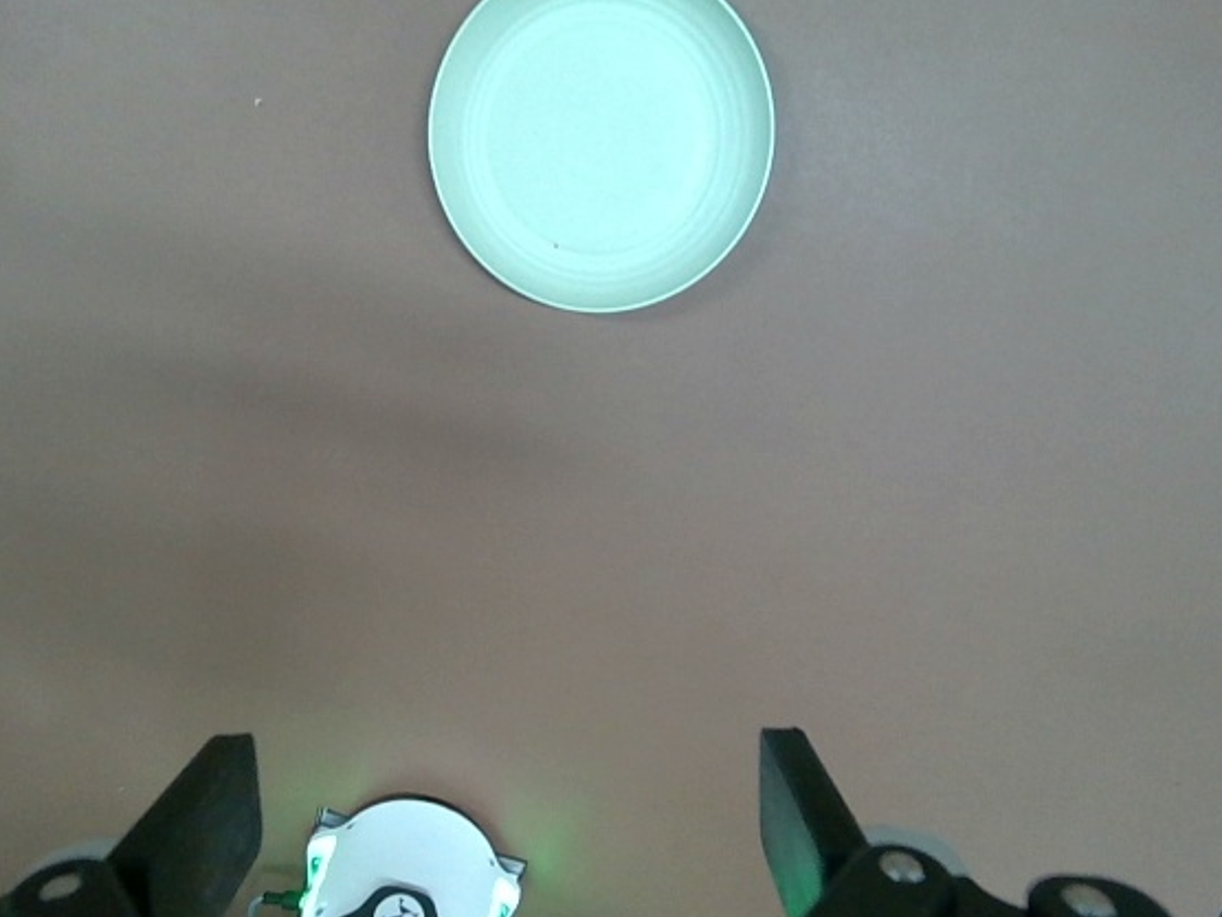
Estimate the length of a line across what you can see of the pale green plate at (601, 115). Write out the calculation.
Actual span: about 22.6 cm
Edge pixels: (429, 130), (772, 130)
Span in the image = 772 - 429 = 343 px
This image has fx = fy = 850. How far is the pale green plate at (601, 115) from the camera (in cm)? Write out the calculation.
Depth = focal length * actual span / span in the image = 850 * 22.6 / 343 = 56.0 cm
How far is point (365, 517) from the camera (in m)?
0.65
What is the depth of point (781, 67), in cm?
55.6
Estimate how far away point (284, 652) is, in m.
0.69
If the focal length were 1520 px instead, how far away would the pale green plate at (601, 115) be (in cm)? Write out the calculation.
Depth = focal length * actual span / span in the image = 1520 * 22.6 / 343 = 100.2 cm
